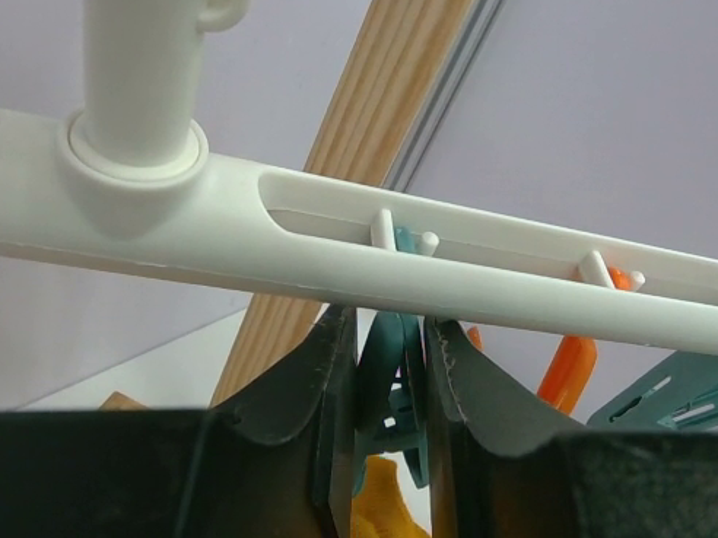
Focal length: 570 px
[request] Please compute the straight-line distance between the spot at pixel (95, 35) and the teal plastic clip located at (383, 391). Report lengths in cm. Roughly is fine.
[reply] 9 cm
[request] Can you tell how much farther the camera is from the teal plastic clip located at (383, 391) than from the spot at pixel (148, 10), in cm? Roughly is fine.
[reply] 5 cm
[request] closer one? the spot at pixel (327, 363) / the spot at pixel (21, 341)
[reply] the spot at pixel (327, 363)
